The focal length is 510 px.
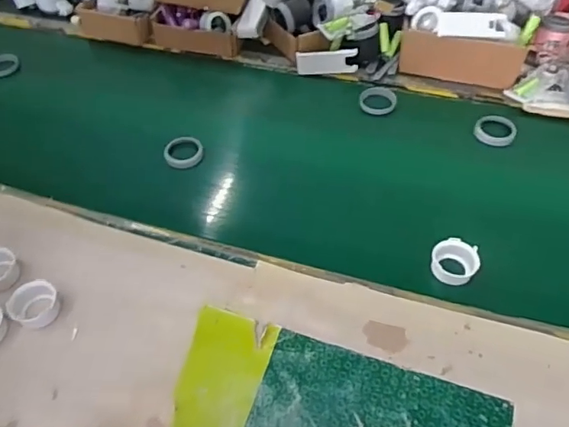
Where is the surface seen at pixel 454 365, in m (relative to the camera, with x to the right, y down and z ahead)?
(0.182, 0.163, 0.554)

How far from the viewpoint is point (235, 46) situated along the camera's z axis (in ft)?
3.13

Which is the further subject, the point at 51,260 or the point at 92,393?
the point at 51,260

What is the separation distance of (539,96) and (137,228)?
0.65 meters

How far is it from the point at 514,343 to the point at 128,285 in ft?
1.47

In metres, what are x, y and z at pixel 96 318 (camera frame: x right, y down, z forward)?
(-0.219, 0.123, 0.587)

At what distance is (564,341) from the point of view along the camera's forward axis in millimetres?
574

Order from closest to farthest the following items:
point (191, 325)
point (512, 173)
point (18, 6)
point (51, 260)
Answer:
1. point (191, 325)
2. point (51, 260)
3. point (512, 173)
4. point (18, 6)

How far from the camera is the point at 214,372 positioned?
54.8 centimetres

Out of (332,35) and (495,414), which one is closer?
(495,414)

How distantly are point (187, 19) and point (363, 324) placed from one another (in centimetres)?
63.7

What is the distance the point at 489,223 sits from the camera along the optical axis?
2.930 ft

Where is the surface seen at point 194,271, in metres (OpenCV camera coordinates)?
(-0.113, 0.073, 0.637)

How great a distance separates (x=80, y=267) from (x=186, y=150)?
250 millimetres

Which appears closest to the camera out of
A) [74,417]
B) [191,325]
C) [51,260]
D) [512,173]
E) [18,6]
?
[74,417]

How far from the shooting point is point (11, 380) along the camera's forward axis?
541mm

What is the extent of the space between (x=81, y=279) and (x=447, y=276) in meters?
0.45

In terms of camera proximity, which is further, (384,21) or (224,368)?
(384,21)

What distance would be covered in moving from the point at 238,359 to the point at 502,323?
11.80 inches

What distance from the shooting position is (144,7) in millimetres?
942

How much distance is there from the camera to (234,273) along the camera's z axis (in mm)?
632

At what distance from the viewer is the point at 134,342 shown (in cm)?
56.6

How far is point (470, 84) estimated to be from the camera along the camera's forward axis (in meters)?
0.87
